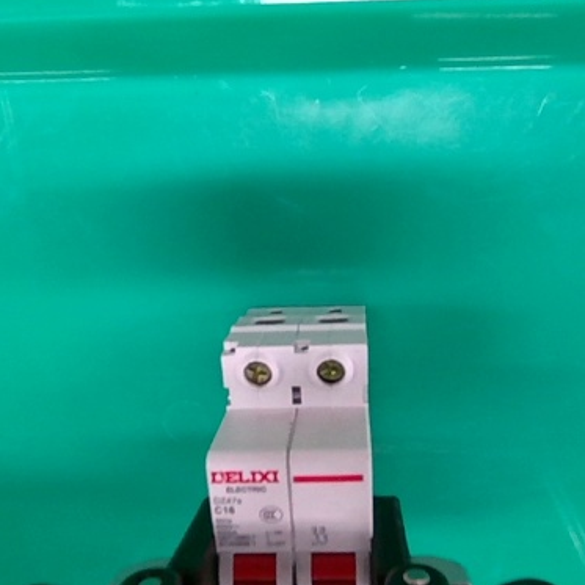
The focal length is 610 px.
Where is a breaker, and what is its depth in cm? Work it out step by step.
Position in the image: (289, 458)
Edges: (207, 479), (370, 473)
Size in the image = √((370 - 207)² + (479 - 473)²) = 163 px
Physical size ≈ 3.6 cm
Distance from the camera = focal length × physical size / size in the image = 610 × 3.6 / 163 = 13.5 cm
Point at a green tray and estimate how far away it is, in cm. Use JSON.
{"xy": [552, 152], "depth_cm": 17.1}
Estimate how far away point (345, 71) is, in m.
0.17
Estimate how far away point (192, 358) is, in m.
0.20
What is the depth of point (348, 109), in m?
0.17
